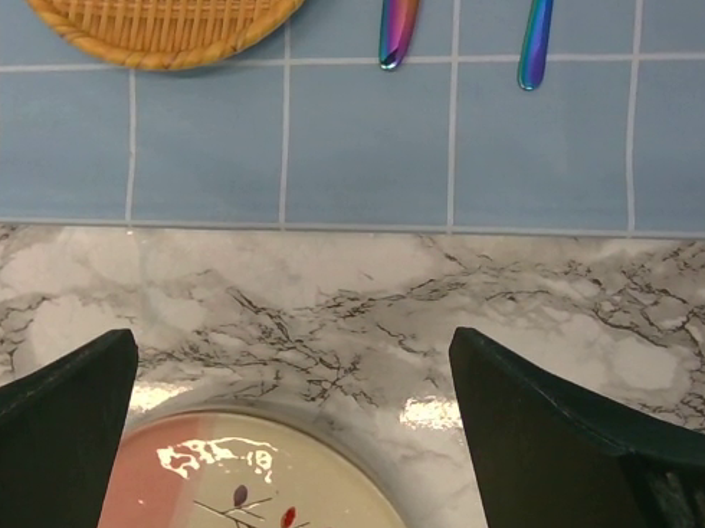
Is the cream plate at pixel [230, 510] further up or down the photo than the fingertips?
The cream plate at pixel [230, 510] is further down in the photo.
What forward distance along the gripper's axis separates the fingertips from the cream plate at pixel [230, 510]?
Approximately 1.2cm.
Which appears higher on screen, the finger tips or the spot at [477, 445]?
The finger tips are higher in the picture.
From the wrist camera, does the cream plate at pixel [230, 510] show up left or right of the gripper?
Confirmed: left.
